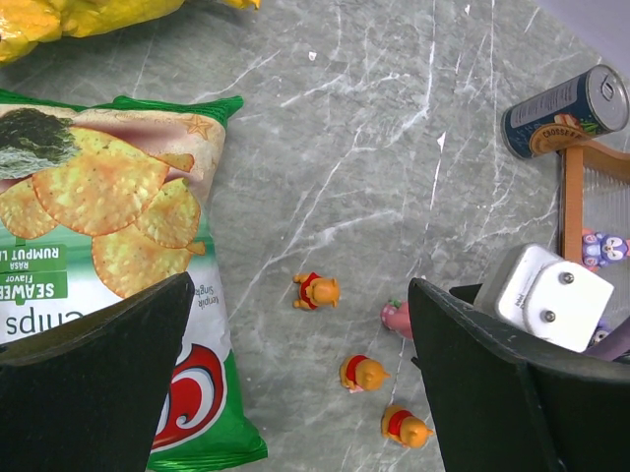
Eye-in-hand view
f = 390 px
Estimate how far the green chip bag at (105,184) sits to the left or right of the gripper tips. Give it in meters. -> left by 0.114 m
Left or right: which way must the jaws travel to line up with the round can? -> right
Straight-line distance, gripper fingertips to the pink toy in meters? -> 0.231 m
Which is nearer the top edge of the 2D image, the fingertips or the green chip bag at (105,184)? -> the green chip bag at (105,184)
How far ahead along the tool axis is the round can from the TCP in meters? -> 0.284 m
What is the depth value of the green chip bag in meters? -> 0.218 m
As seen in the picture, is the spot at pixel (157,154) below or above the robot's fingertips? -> above
